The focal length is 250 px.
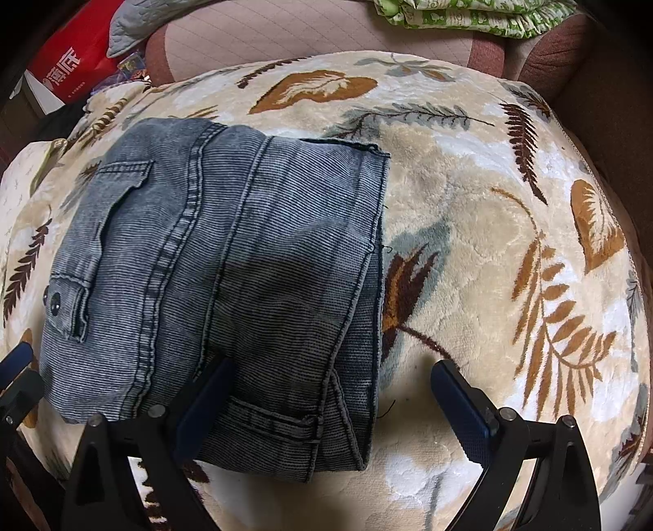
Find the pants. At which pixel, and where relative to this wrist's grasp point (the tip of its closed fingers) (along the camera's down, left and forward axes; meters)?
[229,266], offset (-0.046, 0.047, -0.023)

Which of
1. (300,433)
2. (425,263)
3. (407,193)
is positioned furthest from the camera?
(407,193)

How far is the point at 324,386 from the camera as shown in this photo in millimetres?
92

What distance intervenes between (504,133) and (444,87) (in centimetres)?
11.1

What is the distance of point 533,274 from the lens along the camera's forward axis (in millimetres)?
118

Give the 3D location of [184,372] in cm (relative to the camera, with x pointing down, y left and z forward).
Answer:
(3.9, 6.8, 9.7)

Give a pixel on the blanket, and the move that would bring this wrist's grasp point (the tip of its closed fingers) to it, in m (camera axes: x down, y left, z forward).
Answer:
[509,244], offset (-0.061, -0.104, -0.011)

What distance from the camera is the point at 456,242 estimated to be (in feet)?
0.43

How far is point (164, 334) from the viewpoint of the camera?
97 millimetres

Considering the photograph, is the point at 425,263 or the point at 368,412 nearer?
the point at 368,412

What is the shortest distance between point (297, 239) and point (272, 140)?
0.181ft

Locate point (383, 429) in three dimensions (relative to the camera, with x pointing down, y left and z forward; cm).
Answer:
(7.0, -2.6, 10.9)

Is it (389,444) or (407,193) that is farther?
(407,193)

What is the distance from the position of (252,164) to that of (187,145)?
52mm

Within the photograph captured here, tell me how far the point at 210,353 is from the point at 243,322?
0.073 ft

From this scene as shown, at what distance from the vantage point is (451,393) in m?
0.09

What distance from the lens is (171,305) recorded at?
0.10m

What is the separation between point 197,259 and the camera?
0.10m

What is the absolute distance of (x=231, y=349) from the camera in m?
0.10
